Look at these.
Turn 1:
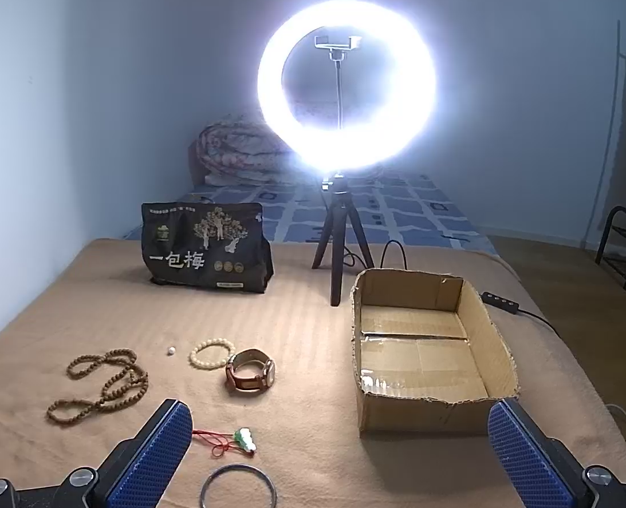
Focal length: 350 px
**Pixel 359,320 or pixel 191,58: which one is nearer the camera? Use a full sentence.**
In the comparison between pixel 359,320 and pixel 191,58, the closer to the camera is pixel 359,320.

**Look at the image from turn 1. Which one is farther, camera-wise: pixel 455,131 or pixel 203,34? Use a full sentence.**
In terms of distance to the camera, between pixel 455,131 and pixel 203,34 the larger belongs to pixel 455,131.

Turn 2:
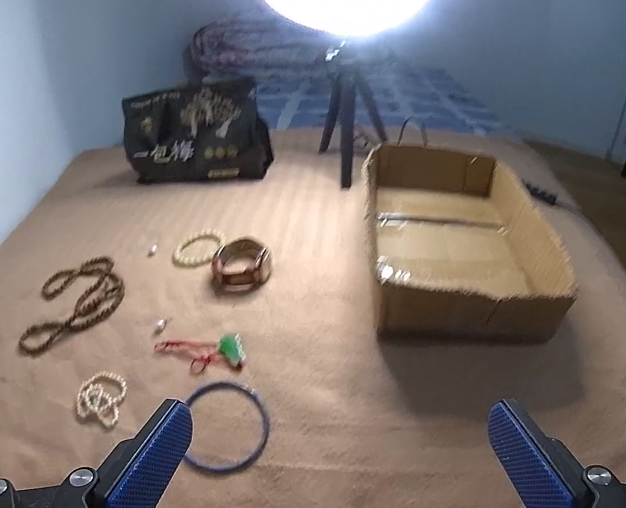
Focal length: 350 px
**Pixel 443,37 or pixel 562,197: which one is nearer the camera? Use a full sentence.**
Out of pixel 443,37 and pixel 562,197, closest to the camera is pixel 562,197.

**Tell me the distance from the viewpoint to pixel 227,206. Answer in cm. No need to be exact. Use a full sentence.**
Measured from the camera, pixel 227,206 is 45 cm away.

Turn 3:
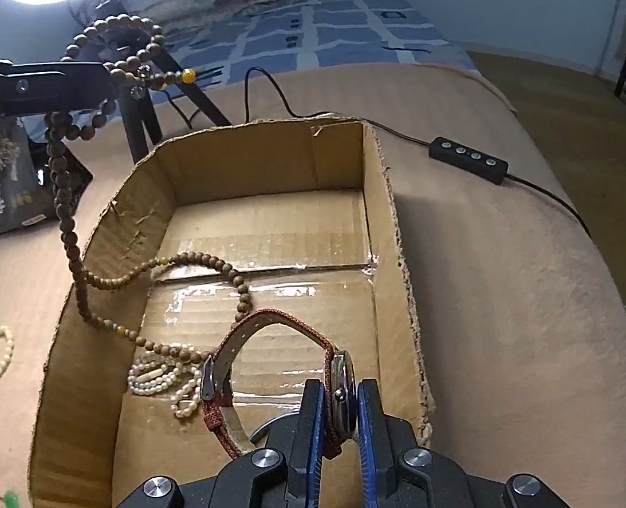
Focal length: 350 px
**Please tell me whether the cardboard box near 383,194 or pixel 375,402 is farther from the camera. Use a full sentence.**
Of the cardboard box near 383,194 and pixel 375,402, the one sitting further away is the cardboard box near 383,194.

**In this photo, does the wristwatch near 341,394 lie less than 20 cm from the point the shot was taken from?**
yes

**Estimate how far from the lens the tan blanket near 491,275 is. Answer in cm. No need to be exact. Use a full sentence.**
The tan blanket near 491,275 sits 21 cm from the camera.

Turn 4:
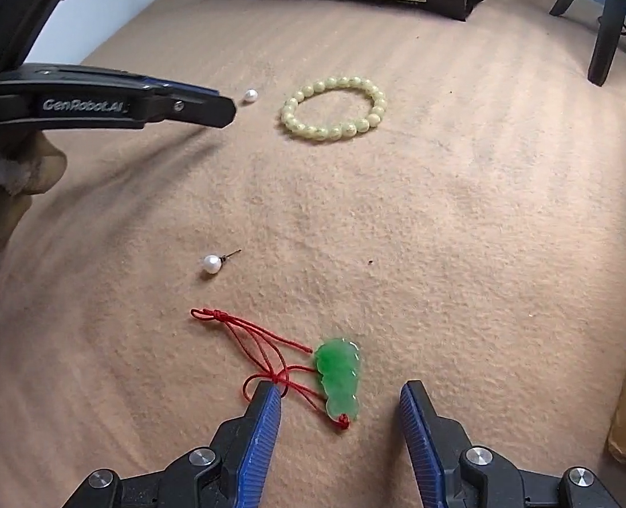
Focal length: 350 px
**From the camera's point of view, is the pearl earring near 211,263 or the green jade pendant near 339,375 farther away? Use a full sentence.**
Given the green jade pendant near 339,375 and the pearl earring near 211,263, the farther one from the lens is the pearl earring.

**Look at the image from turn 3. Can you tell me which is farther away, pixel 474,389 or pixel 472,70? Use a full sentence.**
Of the two, pixel 474,389 and pixel 472,70, the farther is pixel 472,70.

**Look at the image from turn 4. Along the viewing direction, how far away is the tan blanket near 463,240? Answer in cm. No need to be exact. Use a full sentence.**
The tan blanket near 463,240 has a depth from the camera of 14 cm.

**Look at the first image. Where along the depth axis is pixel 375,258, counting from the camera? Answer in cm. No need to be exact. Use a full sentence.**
Measured from the camera, pixel 375,258 is 72 cm away.

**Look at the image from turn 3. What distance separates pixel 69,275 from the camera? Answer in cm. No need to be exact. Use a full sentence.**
The distance between the lens and pixel 69,275 is 27 cm.

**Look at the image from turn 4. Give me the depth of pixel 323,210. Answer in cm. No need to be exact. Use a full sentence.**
Along the camera's viewing axis, pixel 323,210 is 16 cm out.

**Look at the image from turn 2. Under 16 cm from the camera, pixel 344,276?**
no

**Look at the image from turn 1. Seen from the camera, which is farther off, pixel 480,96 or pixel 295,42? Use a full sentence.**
Between pixel 295,42 and pixel 480,96, the one that lies farther from the camera is pixel 480,96.

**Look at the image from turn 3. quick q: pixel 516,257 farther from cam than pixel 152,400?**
yes

